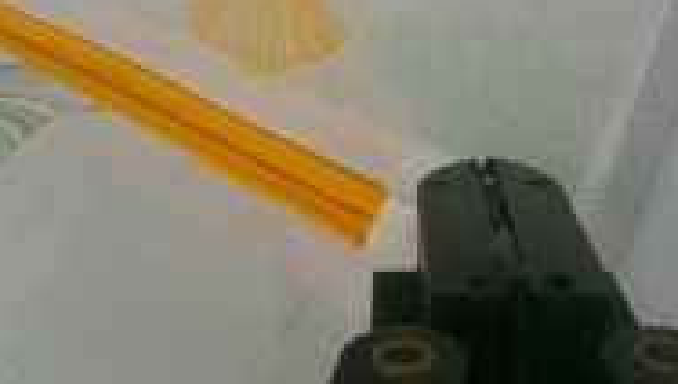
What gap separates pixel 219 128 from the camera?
128 millimetres

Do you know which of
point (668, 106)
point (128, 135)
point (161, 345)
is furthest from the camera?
point (128, 135)

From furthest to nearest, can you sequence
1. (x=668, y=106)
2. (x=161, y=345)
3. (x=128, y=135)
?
1. (x=128, y=135)
2. (x=161, y=345)
3. (x=668, y=106)

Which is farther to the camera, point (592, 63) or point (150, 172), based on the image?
point (150, 172)

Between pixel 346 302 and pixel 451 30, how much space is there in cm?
4.1

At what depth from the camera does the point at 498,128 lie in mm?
103

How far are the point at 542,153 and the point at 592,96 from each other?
0.033 feet

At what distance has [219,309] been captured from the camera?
0.384 ft

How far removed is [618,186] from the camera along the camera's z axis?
94 millimetres

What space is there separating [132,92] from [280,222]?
47 millimetres

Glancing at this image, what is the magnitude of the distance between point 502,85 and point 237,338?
0.05 metres

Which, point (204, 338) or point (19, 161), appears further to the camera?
point (19, 161)

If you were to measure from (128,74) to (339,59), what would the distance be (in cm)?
4.7

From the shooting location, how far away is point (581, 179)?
0.316 ft

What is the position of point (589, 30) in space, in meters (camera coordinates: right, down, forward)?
(0.035, -0.022, 0.105)

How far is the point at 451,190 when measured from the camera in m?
0.09

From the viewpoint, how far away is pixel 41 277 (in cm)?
13.8

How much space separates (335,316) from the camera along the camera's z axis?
105mm

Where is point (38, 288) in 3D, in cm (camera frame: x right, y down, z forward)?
(-5.0, 1.6, 13.7)

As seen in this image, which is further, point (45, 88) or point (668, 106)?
point (45, 88)

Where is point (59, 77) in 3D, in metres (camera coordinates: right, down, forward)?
(-0.054, -0.023, 0.160)

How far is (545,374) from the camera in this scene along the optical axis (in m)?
0.07

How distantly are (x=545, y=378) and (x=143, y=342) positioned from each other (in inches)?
2.76
